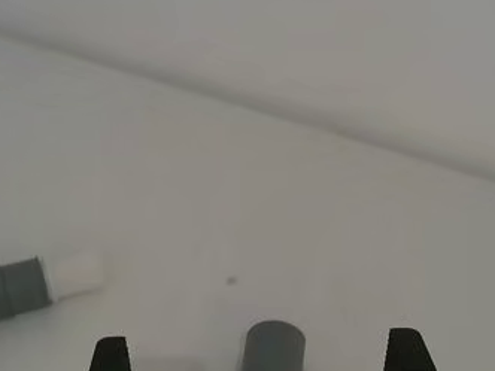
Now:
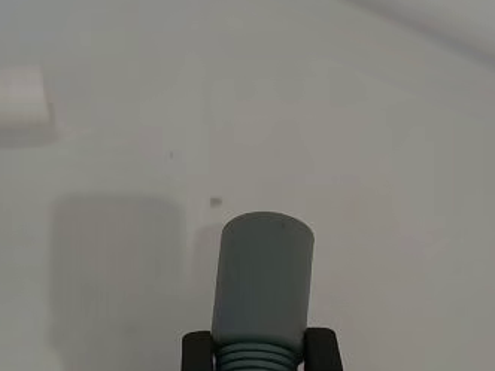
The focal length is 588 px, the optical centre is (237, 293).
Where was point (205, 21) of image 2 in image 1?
[208, 207]
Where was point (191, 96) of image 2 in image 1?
[201, 254]
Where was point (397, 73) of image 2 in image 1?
[341, 232]
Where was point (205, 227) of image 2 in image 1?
[213, 336]
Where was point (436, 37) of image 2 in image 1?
[367, 207]
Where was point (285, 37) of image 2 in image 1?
[263, 214]
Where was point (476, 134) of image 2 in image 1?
[399, 267]
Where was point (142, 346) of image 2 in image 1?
out of view
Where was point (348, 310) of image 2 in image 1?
out of view
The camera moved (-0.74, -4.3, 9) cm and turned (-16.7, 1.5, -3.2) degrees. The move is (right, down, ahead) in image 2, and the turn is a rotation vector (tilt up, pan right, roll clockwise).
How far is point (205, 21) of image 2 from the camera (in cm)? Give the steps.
Same point in image 1: (208, 207)
Lens distortion: small
Without the rotation = (208, 207) rotated by (16.7, -1.5, 3.2) degrees = (199, 16)
Shift in x = 199 - 205 = -6 px, too small to triangulate
Depth ≈ 24.0 cm
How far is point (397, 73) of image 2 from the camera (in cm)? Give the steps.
Same point in image 1: (341, 232)
Lens distortion: small
Without the rotation = (341, 232) rotated by (16.7, -1.5, 3.2) degrees = (341, 55)
Shift in x = 341 - 397 = -56 px
Pixels from centre = 341 - 237 = 104 px
Depth = (focal length · move right - pixels from centre · move ahead) / shift = (588 · (-0.74) - 104 · 9) / (-56) = (-435.12 - 936) / (-56) = -1371.12 / (-56) = 24.5 cm
